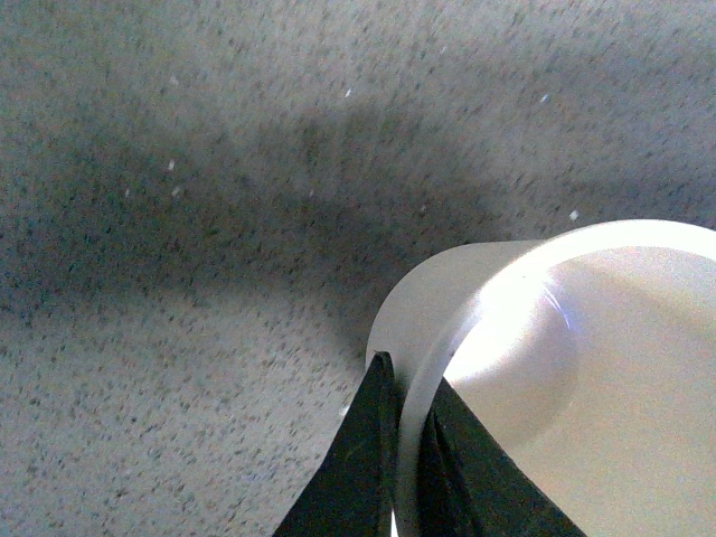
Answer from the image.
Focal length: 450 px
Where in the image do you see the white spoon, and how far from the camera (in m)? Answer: I can't spot any white spoon.
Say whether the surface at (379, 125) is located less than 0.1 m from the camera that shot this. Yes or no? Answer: no
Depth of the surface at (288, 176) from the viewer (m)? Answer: 0.195 m
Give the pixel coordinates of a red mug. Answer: I'd need a view that shows the red mug, and this one doesn't.
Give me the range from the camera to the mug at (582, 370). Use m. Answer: 0.163 m
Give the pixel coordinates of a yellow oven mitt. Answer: This photo doesn't show any yellow oven mitt.
